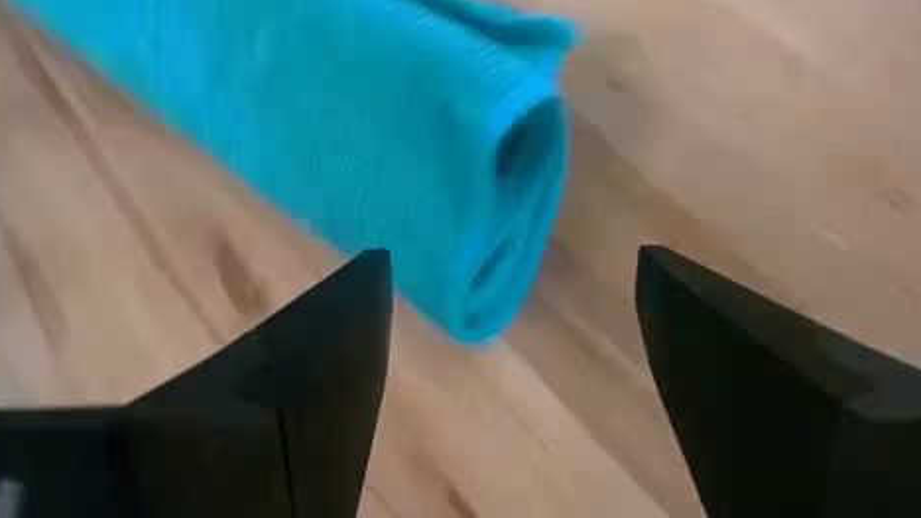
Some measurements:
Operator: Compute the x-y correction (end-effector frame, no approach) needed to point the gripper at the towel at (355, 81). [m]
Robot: Left by 0.035 m; up by 0.021 m.
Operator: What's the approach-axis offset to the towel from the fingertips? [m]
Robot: 0.054 m.
